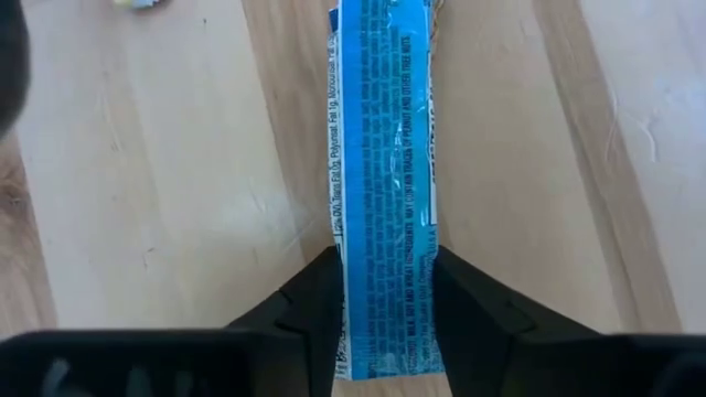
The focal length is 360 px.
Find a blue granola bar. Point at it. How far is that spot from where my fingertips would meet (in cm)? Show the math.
Where the fingertips would meet: at (388, 265), depth ~ 11.0 cm
Blue granola bar: at (383, 165), depth ~ 9.6 cm
Forward = object depth - fingertip depth = 9.6 - 11.0 = -1.4 cm
Right of the fingertips ~ -0.3 cm
Down from the fingertips ~ -2.9 cm
Distance = sqrt(forward**2 + right**2 + down**2) = sqrt((-1.4)**2 + (-0.3)**2 + (-2.9)**2) = 3.2 cm
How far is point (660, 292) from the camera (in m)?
0.107
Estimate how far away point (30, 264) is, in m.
0.120
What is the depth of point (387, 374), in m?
0.097
